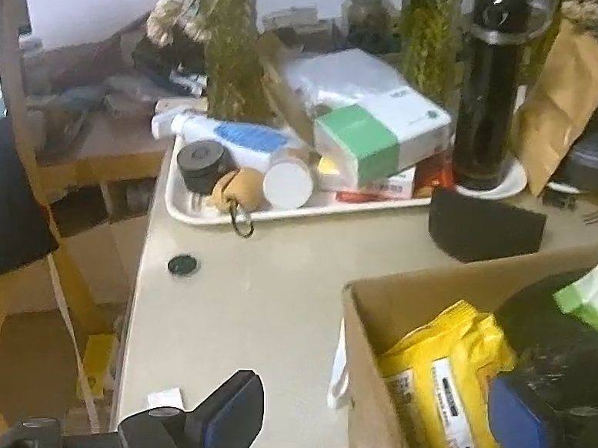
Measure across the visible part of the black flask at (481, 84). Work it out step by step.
Real size ≈ 6.3 cm
Edge pixels: (462, 81), (517, 90)
Size in pixels = √((517 − 462)² + (90 − 81)²) = 56 px
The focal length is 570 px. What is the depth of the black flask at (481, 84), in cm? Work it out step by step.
Distance = focal length × real size / size in pixels = 570 × 6.3 / 56 = 64.1 cm
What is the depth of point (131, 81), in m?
0.897
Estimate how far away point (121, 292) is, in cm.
107.7
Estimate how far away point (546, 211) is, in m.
0.670
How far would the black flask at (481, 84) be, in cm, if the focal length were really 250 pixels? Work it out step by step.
Distance = focal length × real size / size in pixels = 250 × 6.3 / 56 = 28.1 cm
